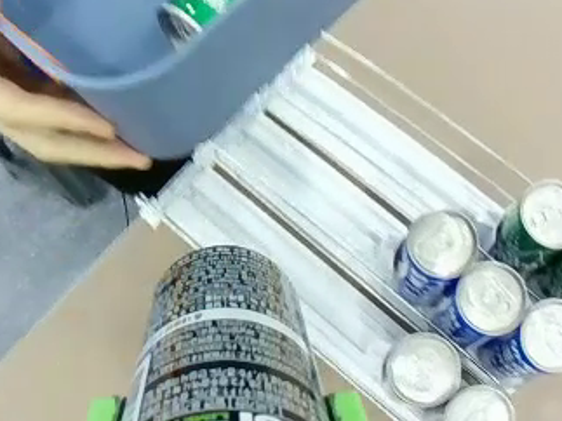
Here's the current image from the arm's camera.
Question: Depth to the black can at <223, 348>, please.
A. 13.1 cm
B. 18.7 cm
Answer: A. 13.1 cm

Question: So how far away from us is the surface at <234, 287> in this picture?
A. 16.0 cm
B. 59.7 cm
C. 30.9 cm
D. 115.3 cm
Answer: A. 16.0 cm

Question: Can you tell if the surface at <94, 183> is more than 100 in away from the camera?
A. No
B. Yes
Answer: A. No

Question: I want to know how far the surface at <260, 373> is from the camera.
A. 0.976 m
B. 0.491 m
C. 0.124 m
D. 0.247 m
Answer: C. 0.124 m

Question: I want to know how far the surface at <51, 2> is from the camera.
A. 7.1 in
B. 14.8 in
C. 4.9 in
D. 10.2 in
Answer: B. 14.8 in

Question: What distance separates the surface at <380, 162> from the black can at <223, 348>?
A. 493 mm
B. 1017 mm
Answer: A. 493 mm

